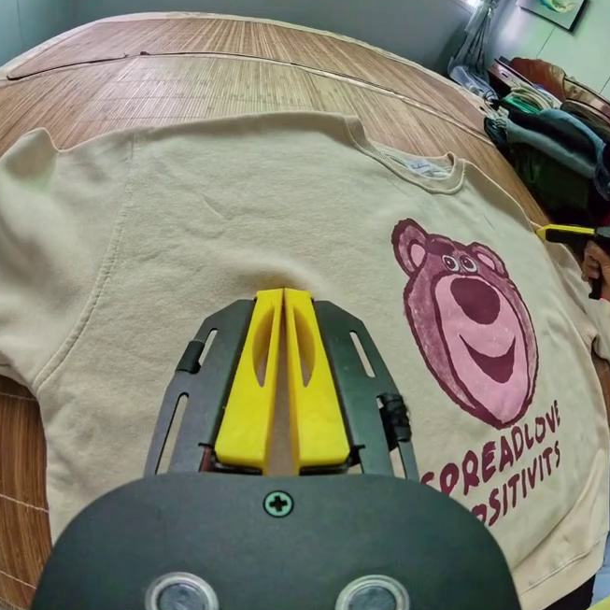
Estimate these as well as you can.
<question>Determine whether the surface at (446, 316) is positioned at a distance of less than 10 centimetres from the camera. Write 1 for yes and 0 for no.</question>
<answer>0</answer>
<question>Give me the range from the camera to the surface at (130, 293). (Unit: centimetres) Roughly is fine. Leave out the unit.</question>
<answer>16</answer>
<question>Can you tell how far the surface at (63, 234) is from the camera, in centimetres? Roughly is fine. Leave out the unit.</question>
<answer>15</answer>
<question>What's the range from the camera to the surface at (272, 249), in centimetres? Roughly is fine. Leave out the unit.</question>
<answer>21</answer>
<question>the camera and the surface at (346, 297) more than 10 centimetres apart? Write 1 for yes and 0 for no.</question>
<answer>1</answer>
